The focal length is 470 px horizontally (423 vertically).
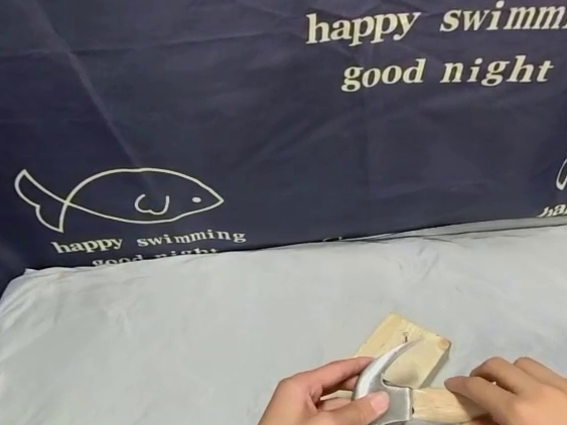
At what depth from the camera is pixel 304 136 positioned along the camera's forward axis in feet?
1.613

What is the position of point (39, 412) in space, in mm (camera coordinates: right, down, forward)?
(-274, 251, 536)

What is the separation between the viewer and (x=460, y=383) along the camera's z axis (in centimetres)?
34.7

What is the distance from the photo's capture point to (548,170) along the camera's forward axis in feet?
1.667

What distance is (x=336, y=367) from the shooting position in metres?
0.379

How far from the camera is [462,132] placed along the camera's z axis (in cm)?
45.9

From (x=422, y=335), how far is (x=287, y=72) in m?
0.315

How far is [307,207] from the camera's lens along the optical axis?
570 mm

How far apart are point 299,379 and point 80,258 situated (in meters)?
0.439

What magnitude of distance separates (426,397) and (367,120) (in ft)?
0.956

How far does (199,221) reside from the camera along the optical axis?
2.002 feet

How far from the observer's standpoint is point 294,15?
399 mm

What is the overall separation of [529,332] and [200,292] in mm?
417

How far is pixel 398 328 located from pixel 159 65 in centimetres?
36.7

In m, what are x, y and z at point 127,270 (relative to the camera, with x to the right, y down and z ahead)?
(-0.218, 0.091, 0.682)

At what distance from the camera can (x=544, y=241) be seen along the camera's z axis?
0.601 m

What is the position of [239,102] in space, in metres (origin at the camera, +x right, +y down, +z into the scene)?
(-0.038, -0.110, 0.454)
